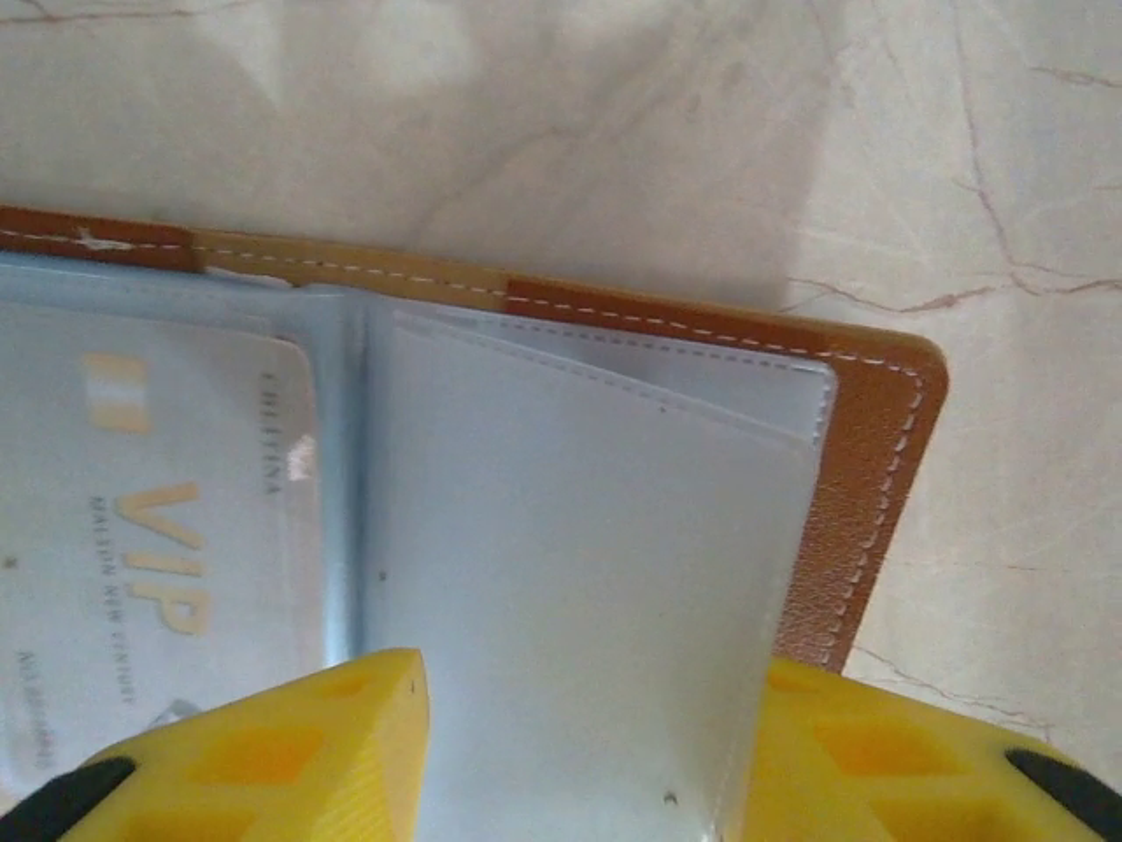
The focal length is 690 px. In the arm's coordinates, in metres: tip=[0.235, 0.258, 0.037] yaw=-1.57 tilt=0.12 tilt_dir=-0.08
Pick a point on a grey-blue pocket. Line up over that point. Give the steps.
Grey-blue pocket: pixel (579, 562)
Going straight down, the gripper lands at: (563, 665)
Gap right in the image ≈ 0.002 m
Gap up in the image ≈ 0.016 m
Image right, in the arm's axes = (cos(yaw), sin(yaw)) = (cos(-1.57), sin(-1.57)) = (0.001, -1.000)
Image up, in the arm's axes = (-sin(yaw), cos(yaw)) = (1.000, 0.001)
Move = gap right * image right + gap up * image up = 0.002 * (0.001, -1.000) + 0.016 * (1.000, 0.001) = (0.016, -0.002) m
Goal = tip + move = (0.235, 0.258) + (0.016, -0.002) = (0.251, 0.256) m
Distance to move = sqrt(0.016^2 + (-0.002)^2) = 0.016 m
Lined up to begin with (within 0.02 m)? 0.016 < 0.02, so yes
